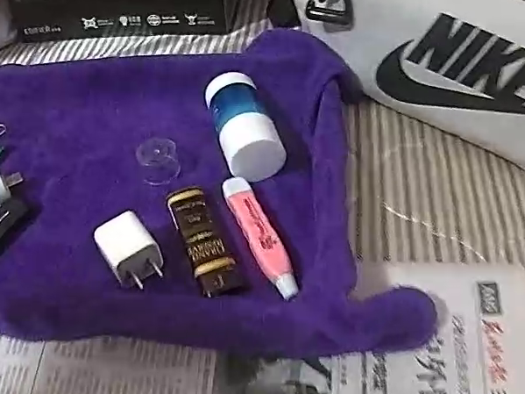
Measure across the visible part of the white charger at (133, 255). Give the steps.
Real size ≈ 3.8 cm
Edge pixels: (110, 220), (147, 277)
Size in pixels = sqrt((147 - 110)^2 + (277 - 220)^2) = 68 px
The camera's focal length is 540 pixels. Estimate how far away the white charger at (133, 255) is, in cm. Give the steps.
Depth = focal length * real size / size in pixels = 540 * 3.8 / 68 = 30.2 cm
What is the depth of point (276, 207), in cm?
32.9
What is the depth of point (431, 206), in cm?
33.0
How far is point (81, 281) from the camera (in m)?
0.308
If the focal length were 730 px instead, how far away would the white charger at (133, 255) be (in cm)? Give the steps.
Depth = focal length * real size / size in pixels = 730 * 3.8 / 68 = 40.8 cm
